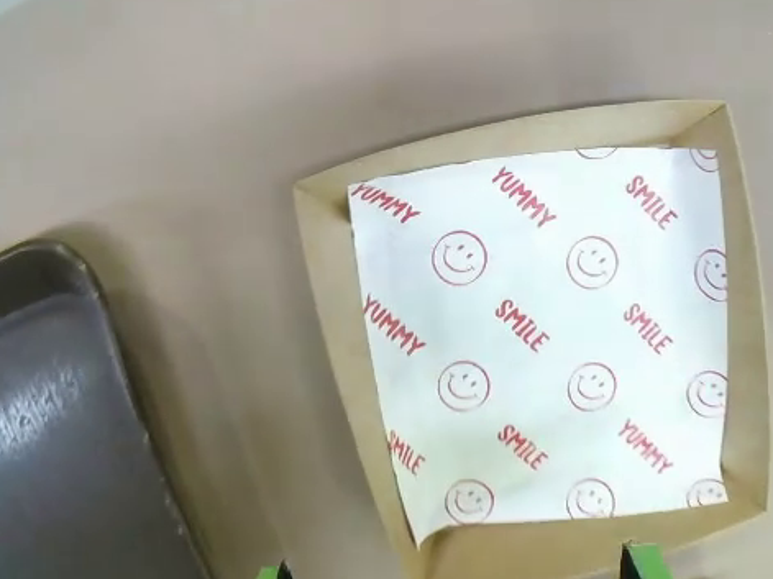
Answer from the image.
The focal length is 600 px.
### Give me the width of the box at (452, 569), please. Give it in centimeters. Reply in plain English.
Around 14.4 cm, I'd say.

